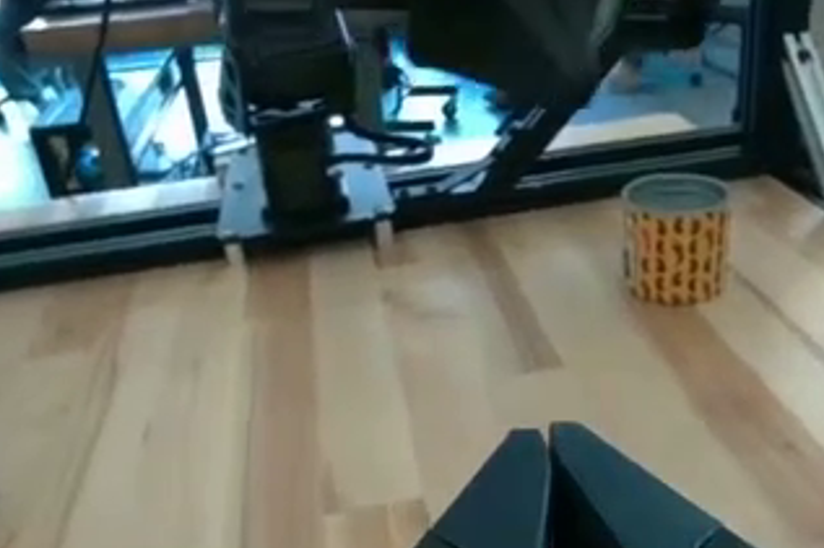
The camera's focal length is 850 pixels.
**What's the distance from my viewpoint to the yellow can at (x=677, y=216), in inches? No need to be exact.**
18 inches.

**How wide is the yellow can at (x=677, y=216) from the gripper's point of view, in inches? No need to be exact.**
2 inches.

